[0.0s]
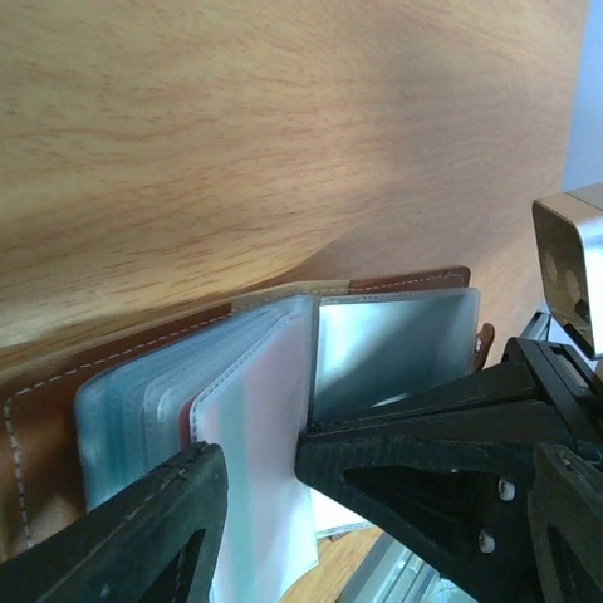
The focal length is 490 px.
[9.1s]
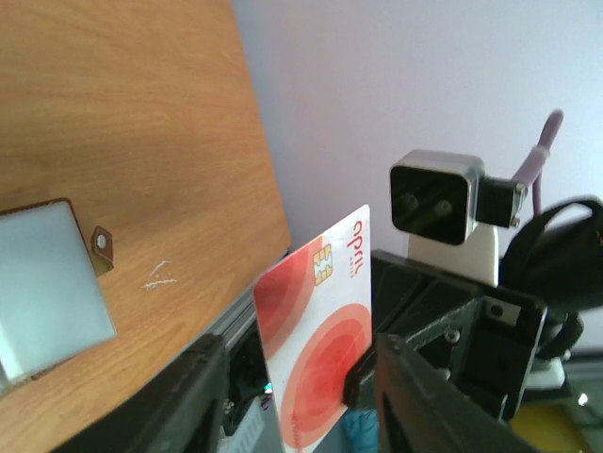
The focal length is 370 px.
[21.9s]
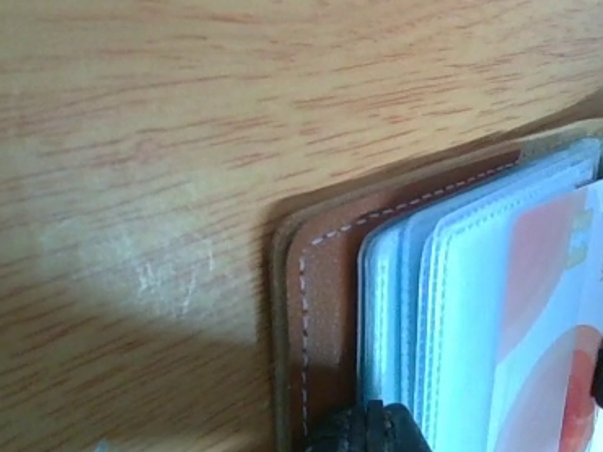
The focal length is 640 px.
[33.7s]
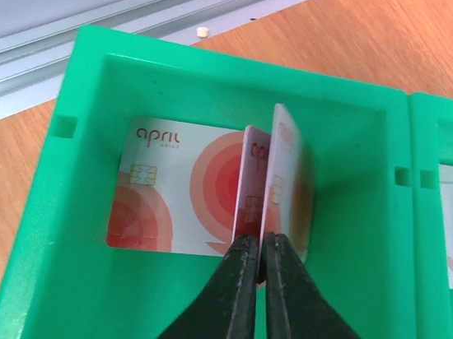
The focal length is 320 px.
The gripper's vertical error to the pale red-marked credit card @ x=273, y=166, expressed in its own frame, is twenty-two millimetres up.
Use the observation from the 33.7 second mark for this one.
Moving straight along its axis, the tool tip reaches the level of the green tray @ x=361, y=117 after forty-eight millimetres.
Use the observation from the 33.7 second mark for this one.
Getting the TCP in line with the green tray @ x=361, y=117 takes thirty-nine millimetres right and twenty-four millimetres up.
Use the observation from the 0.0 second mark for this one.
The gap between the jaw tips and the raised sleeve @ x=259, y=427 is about forty-one millimetres.
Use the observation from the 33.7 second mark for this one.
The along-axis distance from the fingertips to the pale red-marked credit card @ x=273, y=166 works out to twelve millimetres.
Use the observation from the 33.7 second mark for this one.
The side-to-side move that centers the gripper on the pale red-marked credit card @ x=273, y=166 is three millimetres right.
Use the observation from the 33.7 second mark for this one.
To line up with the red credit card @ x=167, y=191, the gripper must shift left.
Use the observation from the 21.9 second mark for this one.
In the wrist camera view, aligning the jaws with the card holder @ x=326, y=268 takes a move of five millimetres left and twenty-eight millimetres up.
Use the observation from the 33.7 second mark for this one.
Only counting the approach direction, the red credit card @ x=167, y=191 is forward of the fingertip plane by forty-eight millimetres.
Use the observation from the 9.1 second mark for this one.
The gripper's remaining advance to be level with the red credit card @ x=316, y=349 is eighteen millimetres.
